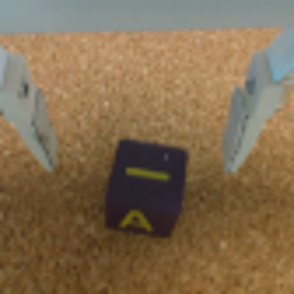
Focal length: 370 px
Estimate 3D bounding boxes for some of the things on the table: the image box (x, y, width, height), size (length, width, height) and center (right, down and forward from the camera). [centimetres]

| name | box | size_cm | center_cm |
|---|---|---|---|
| dark purple cube | [105, 140, 84, 98] | [3.5, 3.5, 3.6] | [-0.1, 2.2, 18.5] |

